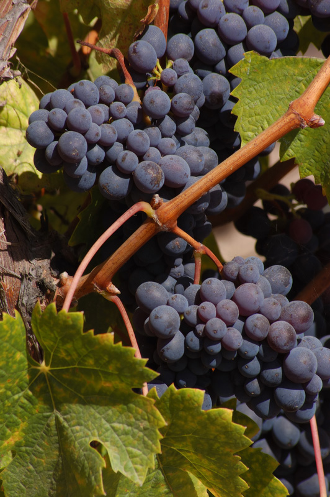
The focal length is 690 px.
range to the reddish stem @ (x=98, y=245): 32.9 centimetres
